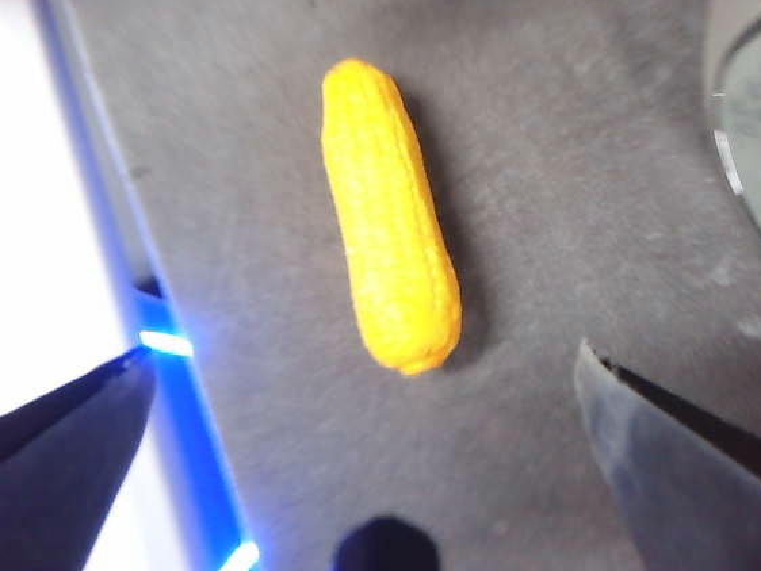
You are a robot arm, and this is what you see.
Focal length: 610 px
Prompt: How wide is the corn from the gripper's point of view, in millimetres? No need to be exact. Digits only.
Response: 39

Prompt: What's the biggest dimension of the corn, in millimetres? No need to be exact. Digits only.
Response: 130

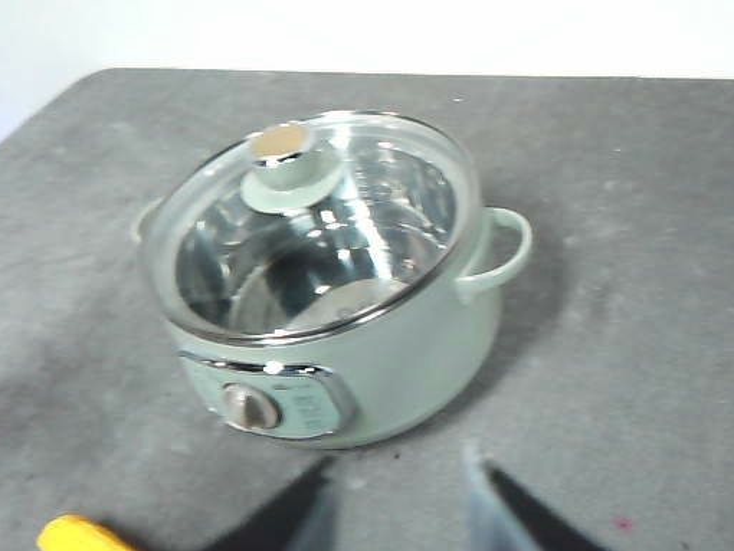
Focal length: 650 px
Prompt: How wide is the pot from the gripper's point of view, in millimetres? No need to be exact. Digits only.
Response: 244

